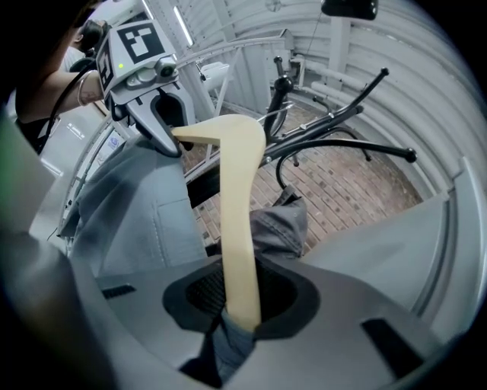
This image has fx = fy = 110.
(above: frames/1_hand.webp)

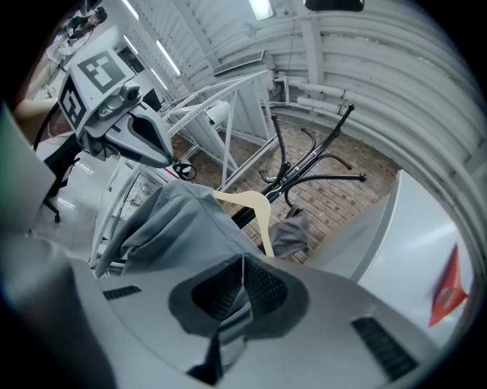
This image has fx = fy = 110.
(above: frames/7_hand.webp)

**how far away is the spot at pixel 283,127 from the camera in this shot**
I'd say 1220 mm.

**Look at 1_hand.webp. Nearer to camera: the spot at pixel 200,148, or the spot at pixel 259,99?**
The spot at pixel 259,99, I think.

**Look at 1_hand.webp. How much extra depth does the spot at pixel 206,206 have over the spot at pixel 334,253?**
Approximately 504 mm.

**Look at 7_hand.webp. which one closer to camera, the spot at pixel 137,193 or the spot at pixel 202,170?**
It's the spot at pixel 137,193.

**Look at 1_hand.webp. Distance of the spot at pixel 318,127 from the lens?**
Around 202 mm.

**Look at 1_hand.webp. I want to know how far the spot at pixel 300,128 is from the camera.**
Maybe 194 mm.

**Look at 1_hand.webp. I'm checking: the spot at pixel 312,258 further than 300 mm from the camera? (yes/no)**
yes

